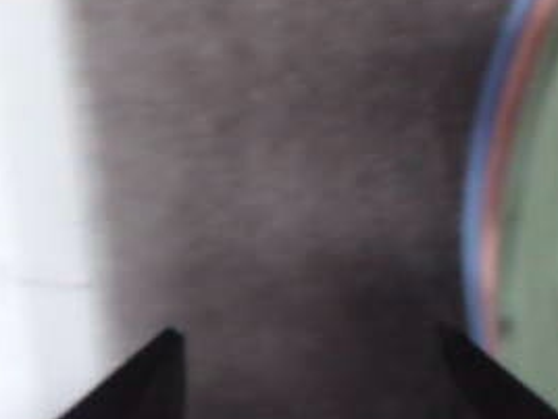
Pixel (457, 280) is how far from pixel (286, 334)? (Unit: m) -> roughly 0.034 metres
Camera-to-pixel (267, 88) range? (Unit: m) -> 0.167 metres, roughly.
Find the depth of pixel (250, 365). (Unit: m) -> Pixel (250, 365) sits about 0.183 metres away.
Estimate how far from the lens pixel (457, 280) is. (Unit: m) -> Roughly 0.181 metres from the viewpoint.
